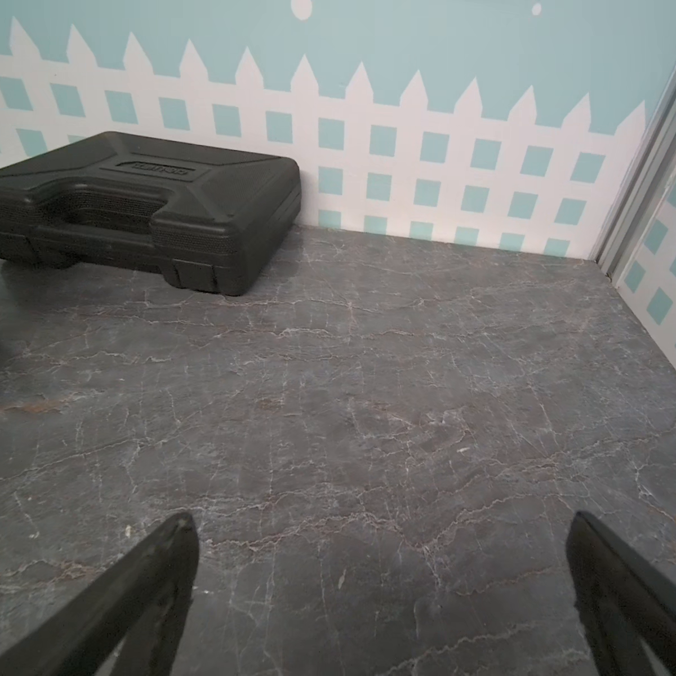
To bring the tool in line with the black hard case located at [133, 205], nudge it left.
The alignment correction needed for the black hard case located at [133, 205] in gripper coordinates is 21.8 cm to the left and 3.1 cm up.
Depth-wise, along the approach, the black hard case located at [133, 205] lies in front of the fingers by 27.1 cm.
